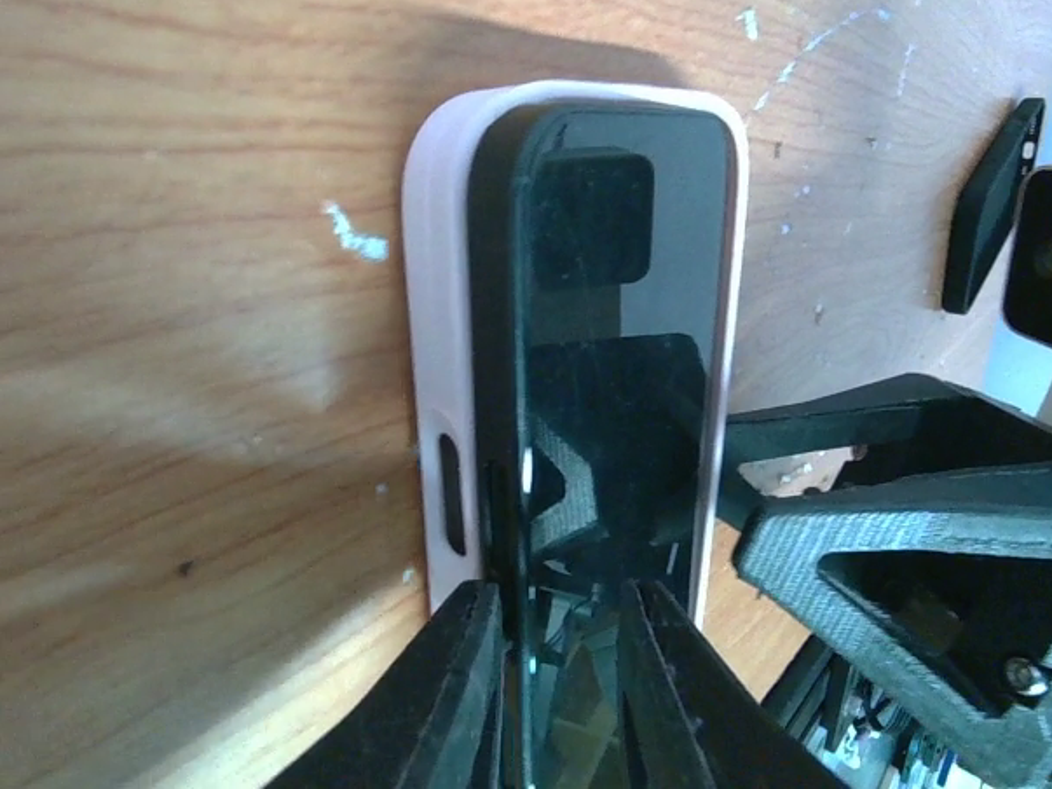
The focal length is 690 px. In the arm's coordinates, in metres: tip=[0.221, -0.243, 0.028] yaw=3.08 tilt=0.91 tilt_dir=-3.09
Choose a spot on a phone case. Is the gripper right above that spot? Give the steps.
Phone case: pixel (435, 301)
Spot straight below the gripper: (535, 608)
Error right in the picture ≈ -0.006 m
Error up in the picture ≈ 0.045 m
Picture right, in the arm's axes = (cos(yaw), sin(yaw)) = (cos(3.08), sin(3.08)) = (-0.998, 0.062)
Picture up, in the arm's axes = (-sin(yaw), cos(yaw)) = (-0.062, -0.998)
Move = error right × picture right + error up × picture up = -0.006 × (-0.998, 0.062) + 0.045 × (-0.062, -0.998) = (0.003, -0.045) m
Goal = tip + move = (0.221, -0.243) + (0.003, -0.045) = (0.224, -0.288) m
Length of the move = √(0.003² + (-0.045)²) = 0.045 m
Lined up (within 0.02 m)? 0.045 ≥ 0.02, so no
